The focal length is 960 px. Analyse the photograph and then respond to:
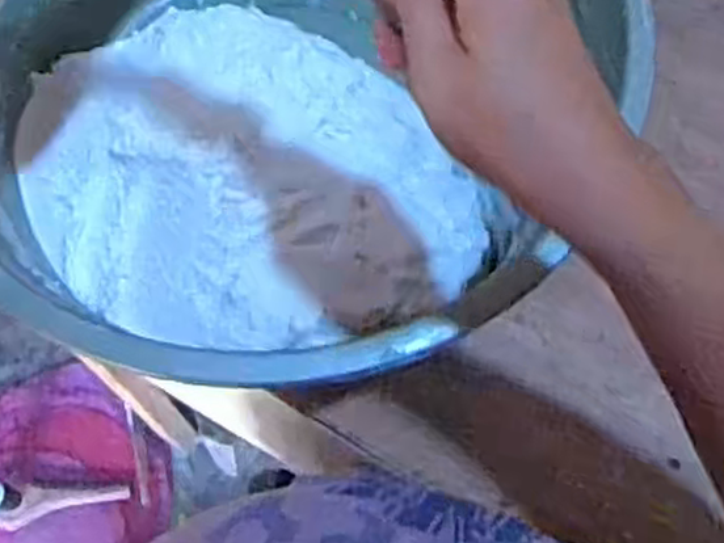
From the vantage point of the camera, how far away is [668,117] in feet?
2.28

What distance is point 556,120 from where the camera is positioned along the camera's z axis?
1.057 ft

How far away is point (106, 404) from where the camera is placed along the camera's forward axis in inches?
62.61

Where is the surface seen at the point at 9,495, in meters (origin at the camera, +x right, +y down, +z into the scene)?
(-0.546, 0.342, 1.480)

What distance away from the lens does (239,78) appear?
1.956 feet

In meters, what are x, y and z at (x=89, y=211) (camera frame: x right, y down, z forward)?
(-0.171, -0.038, 0.590)

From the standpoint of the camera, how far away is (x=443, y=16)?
0.32 meters

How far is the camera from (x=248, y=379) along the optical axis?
1.548 feet

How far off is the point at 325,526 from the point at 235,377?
10.9 cm

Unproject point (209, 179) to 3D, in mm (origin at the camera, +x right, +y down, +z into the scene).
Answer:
(-92, -56, 567)

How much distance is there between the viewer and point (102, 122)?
0.60 metres

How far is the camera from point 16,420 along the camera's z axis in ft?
4.96

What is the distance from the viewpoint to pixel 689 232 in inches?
13.38
